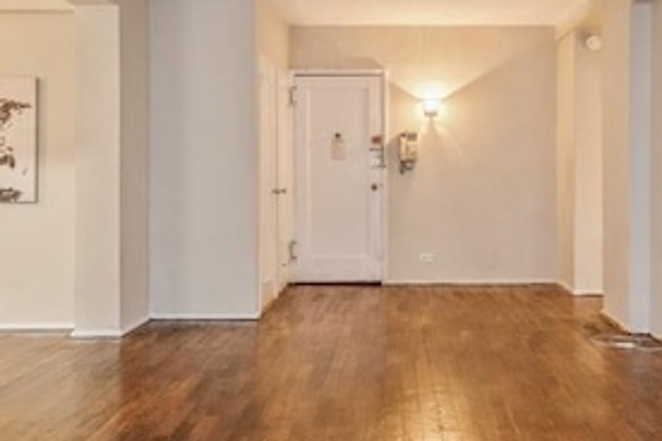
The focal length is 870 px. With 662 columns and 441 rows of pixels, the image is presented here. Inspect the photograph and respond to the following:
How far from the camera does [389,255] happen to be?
29.3 ft

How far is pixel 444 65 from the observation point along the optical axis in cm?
874

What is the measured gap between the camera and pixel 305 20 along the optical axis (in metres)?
8.59

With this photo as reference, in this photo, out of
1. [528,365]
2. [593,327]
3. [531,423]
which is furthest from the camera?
[593,327]

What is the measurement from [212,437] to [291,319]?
3035 mm

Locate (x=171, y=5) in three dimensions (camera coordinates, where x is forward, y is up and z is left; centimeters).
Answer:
(693, 166, 120)

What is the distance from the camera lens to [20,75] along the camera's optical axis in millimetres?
6783

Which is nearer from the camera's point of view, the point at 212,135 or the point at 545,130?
the point at 212,135

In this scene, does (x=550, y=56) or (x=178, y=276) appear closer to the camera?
(x=178, y=276)

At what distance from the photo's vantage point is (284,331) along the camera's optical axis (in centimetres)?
647

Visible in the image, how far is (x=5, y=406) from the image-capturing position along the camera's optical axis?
4640 mm

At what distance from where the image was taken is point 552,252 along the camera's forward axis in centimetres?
872

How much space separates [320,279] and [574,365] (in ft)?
13.6

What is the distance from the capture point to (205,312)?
7024 millimetres

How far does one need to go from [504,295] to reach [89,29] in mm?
4213

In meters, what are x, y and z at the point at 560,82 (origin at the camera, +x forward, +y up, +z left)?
(8.47, 1.38, -2.30)

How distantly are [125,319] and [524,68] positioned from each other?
4.58 meters

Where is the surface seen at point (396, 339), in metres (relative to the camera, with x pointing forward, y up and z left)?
(6.09, -0.82, -0.47)

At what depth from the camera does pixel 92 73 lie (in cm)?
643

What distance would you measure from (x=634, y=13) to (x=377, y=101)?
3391mm

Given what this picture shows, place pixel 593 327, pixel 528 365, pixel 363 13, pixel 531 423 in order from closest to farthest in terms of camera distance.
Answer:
pixel 531 423 → pixel 528 365 → pixel 593 327 → pixel 363 13

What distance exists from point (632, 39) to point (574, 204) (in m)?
2.42

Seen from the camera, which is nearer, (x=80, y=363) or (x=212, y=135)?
(x=80, y=363)
